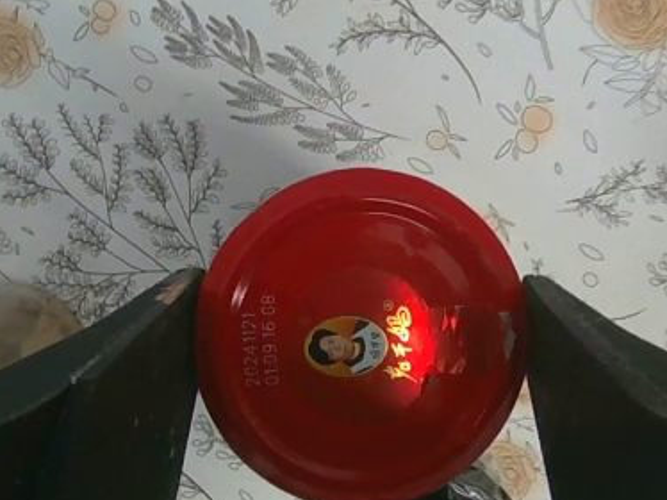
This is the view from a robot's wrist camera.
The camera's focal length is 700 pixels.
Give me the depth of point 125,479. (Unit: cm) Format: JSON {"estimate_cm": 10.1}
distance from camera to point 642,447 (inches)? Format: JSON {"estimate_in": 3.1}
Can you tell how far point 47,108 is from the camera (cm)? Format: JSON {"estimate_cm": 27.3}
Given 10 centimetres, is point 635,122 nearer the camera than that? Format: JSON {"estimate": false}
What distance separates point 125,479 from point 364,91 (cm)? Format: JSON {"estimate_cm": 20.4}
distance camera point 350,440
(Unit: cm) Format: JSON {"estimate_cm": 13.0}
